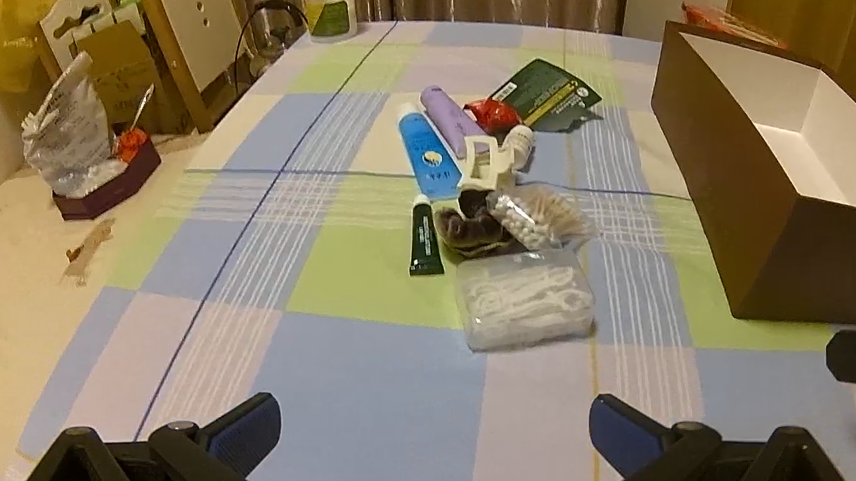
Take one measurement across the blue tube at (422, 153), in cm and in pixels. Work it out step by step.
Actual size ≈ 3.8 cm
Opposite edges: (409, 158), (445, 145)
Size in the image = sqrt((445 - 409)^2 + (158 - 145)^2) = 38 px
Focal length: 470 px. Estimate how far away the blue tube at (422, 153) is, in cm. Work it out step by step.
Depth = focal length * actual size / size in the image = 470 * 3.8 / 38 = 47.0 cm
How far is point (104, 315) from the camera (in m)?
0.338
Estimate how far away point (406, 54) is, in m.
0.648
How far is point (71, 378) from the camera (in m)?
0.295
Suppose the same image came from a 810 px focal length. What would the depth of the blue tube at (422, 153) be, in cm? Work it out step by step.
Depth = focal length * actual size / size in the image = 810 * 3.8 / 38 = 81.0 cm
